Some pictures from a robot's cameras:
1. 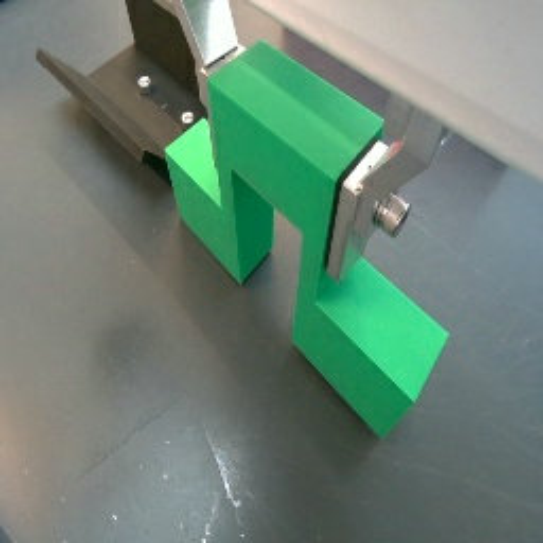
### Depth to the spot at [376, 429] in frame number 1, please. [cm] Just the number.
16.5

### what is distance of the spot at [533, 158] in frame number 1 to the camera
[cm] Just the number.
6.0

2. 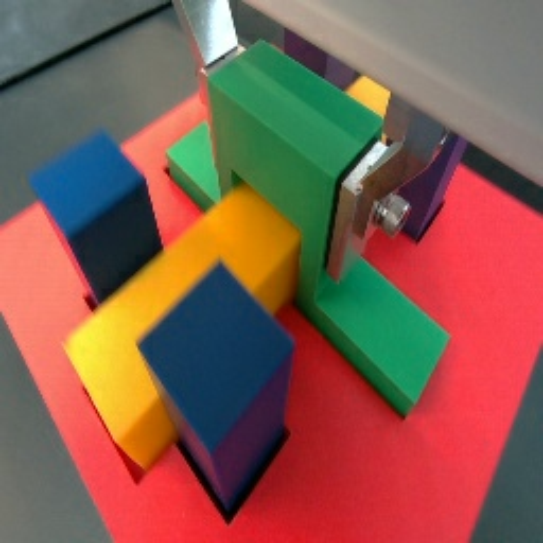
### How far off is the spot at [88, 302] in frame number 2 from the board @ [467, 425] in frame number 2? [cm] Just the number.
17.4

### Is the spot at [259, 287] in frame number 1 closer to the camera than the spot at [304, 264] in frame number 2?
No

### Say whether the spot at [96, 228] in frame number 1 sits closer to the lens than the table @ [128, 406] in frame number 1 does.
No

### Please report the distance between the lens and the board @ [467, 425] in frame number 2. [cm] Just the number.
13.2

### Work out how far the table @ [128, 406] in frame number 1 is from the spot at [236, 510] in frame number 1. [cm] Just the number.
7.0

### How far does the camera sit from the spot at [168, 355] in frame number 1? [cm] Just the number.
18.9

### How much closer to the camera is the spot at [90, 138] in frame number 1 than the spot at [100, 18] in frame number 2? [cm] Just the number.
11.9

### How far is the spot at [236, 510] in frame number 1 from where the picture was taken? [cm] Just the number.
15.9

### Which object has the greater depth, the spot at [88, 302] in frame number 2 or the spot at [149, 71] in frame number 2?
spot at [149, 71] in frame number 2

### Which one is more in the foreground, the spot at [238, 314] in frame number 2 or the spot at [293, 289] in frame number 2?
spot at [238, 314] in frame number 2

